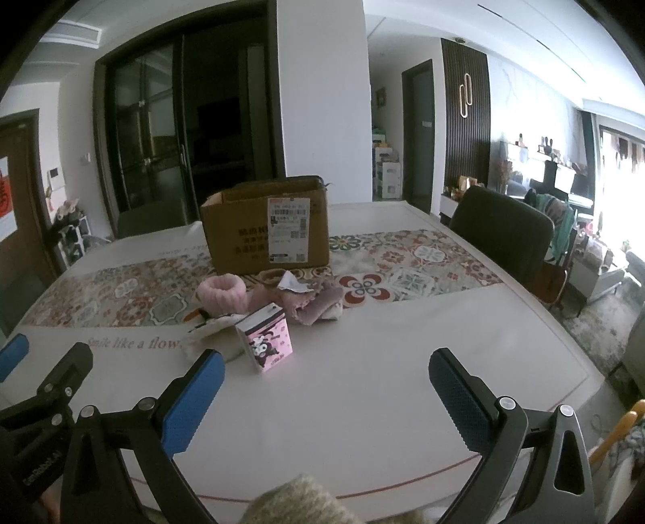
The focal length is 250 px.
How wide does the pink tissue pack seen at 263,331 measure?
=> The breadth of the pink tissue pack seen at 263,331 is about 5.4 cm.
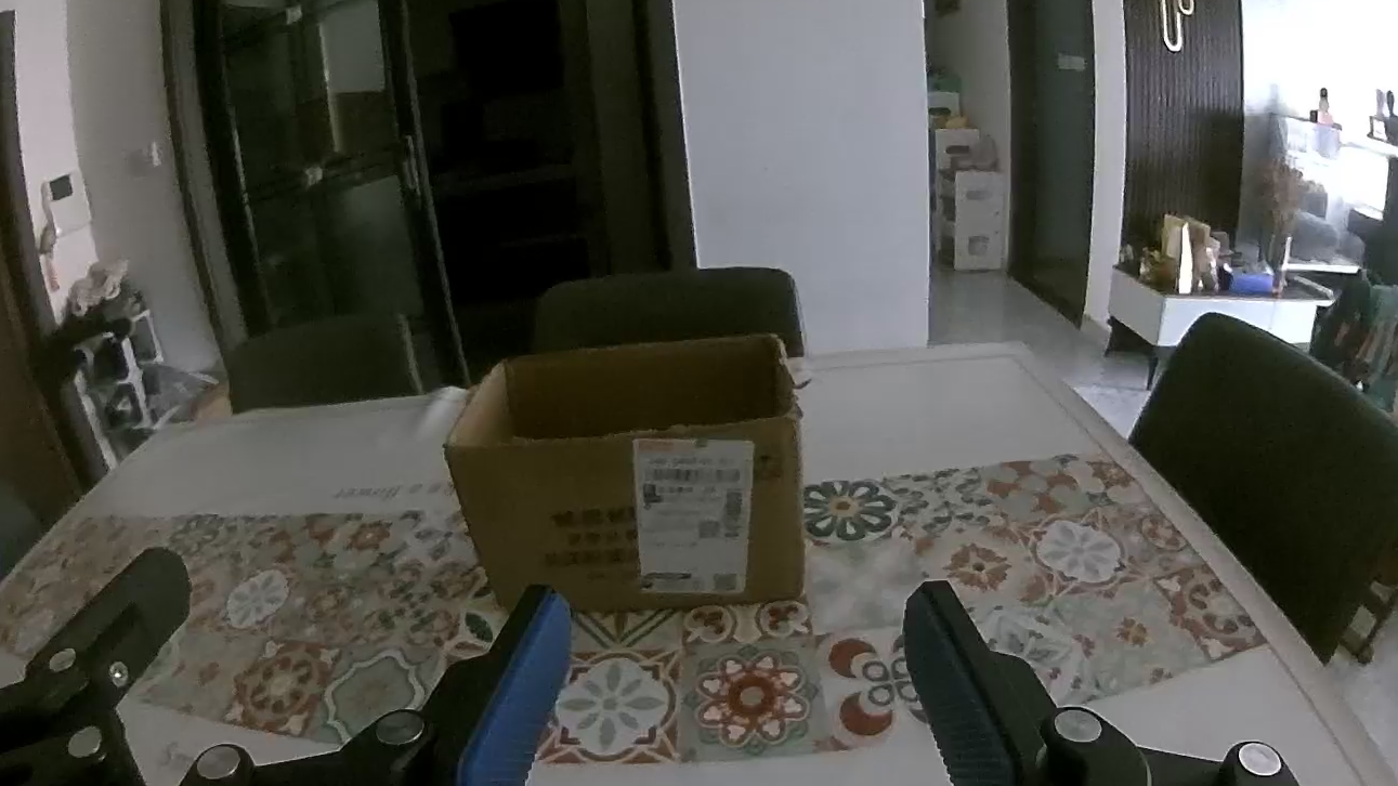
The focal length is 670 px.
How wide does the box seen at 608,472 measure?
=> The breadth of the box seen at 608,472 is about 22.9 cm.
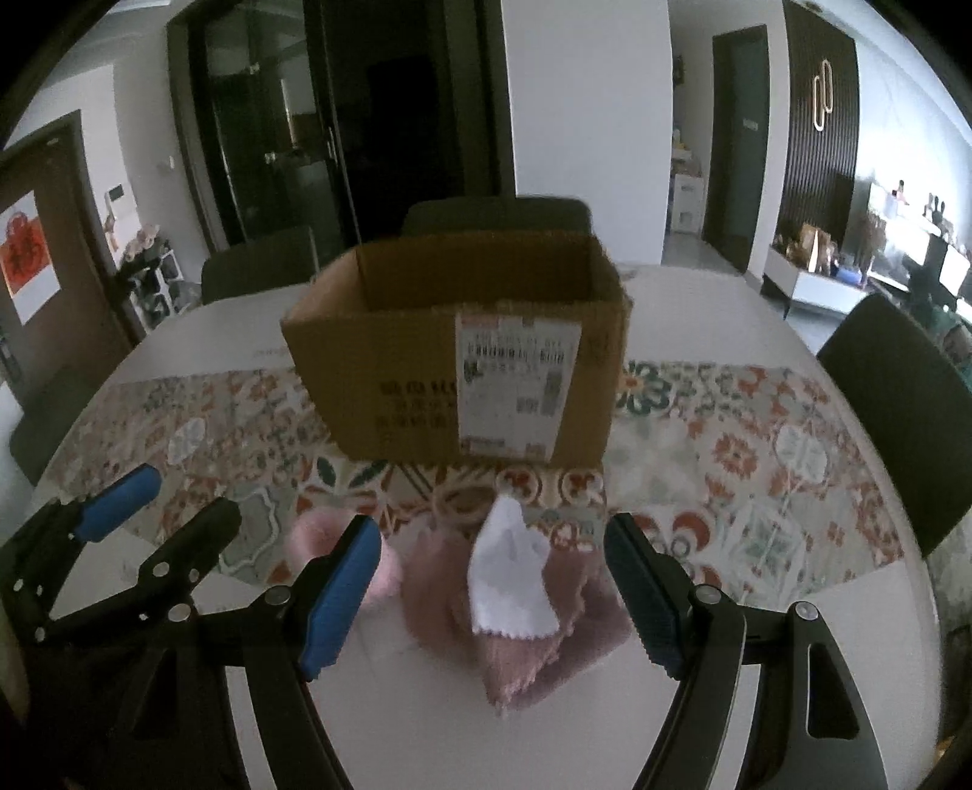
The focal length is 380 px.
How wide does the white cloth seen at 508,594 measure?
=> The breadth of the white cloth seen at 508,594 is about 5.0 cm.
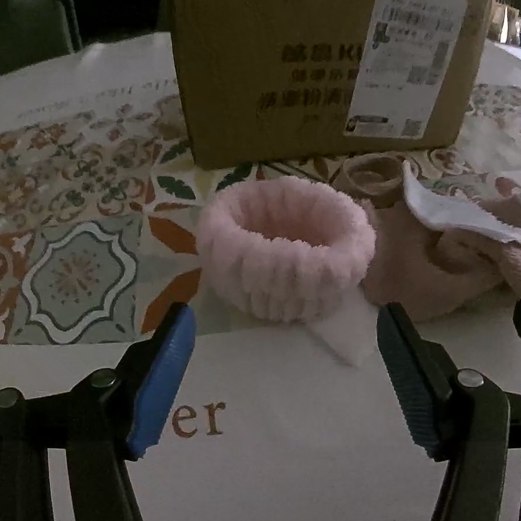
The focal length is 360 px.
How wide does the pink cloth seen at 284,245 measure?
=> The breadth of the pink cloth seen at 284,245 is about 8.0 cm.
